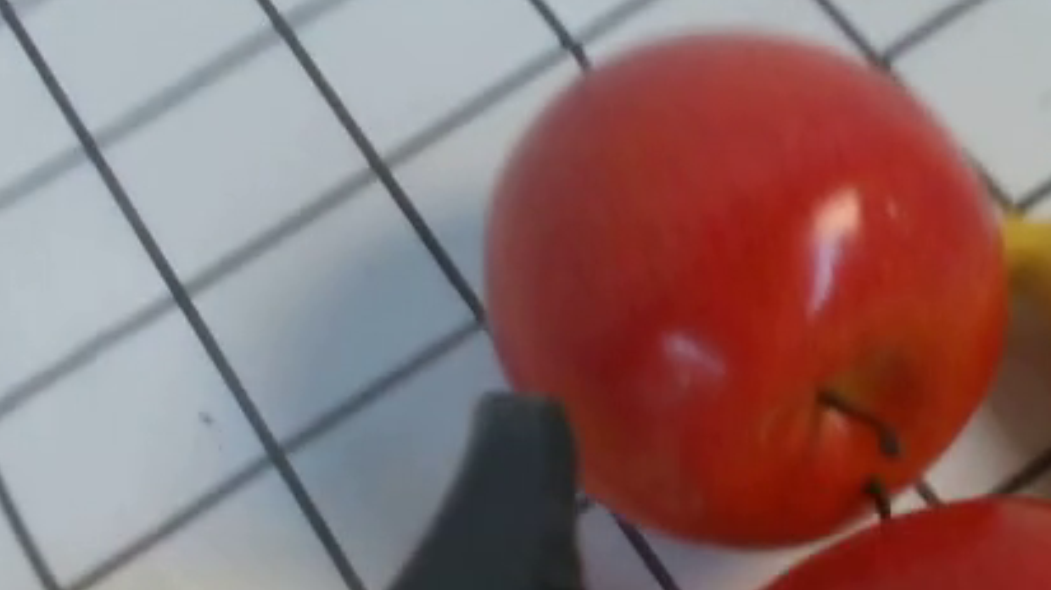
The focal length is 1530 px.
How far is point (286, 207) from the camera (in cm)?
33.4
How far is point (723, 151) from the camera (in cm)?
21.9
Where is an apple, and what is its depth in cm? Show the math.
Pixel: (749, 275)
Opposite edges: (594, 70), (895, 490)
Span in pixels = √((895 − 594)² + (490 − 70)²) = 517 px
Actual span ≈ 7.9 cm
Distance from the camera = focal length × actual span ÷ span in pixels = 1530 × 7.9 ÷ 517 = 23.4 cm
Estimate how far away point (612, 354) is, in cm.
21.9
